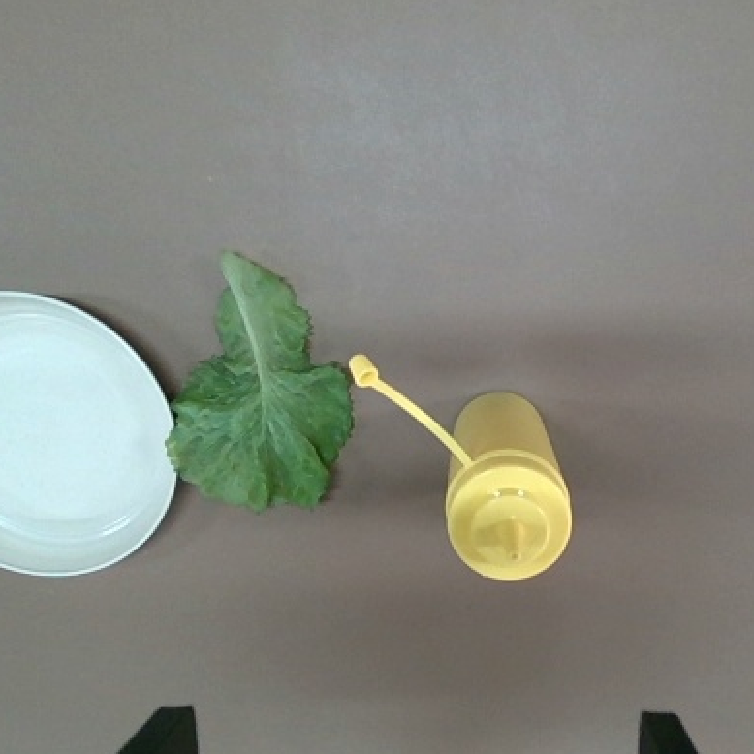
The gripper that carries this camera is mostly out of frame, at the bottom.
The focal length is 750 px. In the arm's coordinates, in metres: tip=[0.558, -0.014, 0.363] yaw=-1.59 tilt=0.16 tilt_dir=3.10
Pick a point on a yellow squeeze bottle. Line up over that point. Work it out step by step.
Yellow squeeze bottle: pixel (506, 497)
Going straight down, the gripper lands at: (450, 456)
Error right in the image ≈ 0.027 m
Error up in the image ≈ -0.013 m
Image right, in the arm's axes = (cos(yaw), sin(yaw)) = (cos(-1.59), sin(-1.59)) = (-0.019, -1.000)
Image up, in the arm's axes = (-sin(yaw), cos(yaw)) = (1.000, -0.019)
Move = error right * image right + error up * image up = 0.027 * (-0.019, -1.000) + (-0.013) * (1.000, -0.019) = (-0.014, -0.027) m
Goal = tip + move = (0.558, -0.014) + (-0.014, -0.027) = (0.544, -0.041) m
Length of the move = sqrt((-0.014)^2 + (-0.027)^2) = 0.030 m
Lined up before moving (within 0.02 m)? 0.030 >= 0.02, so no
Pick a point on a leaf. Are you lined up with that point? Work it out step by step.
Leaf: pixel (262, 415)
Going straight down, the gripper lands at: (450, 456)
Error right in the image ≈ -0.129 m
Error up in the image ≈ -0.005 m (measured in the arm's xy plane; from this camera angle, the point appears above the landing spot)
Image right, in the arm's axes = (cos(yaw), sin(yaw)) = (cos(-1.59), sin(-1.59)) = (-0.019, -1.000)
Image up, in the arm's axes = (-sin(yaw), cos(yaw)) = (1.000, -0.019)
Move = error right * image right + error up * image up = -0.129 * (-0.019, -1.000) + (-0.005) * (1.000, -0.019) = (-0.003, 0.129) m
Goal = tip + move = (0.558, -0.014) + (-0.003, 0.129) = (0.555, 0.115) m
Length of the move = sqrt((-0.003)^2 + 0.129^2) = 0.129 m
Lined up (within 0.02 m)? 0.129 >= 0.02, so no
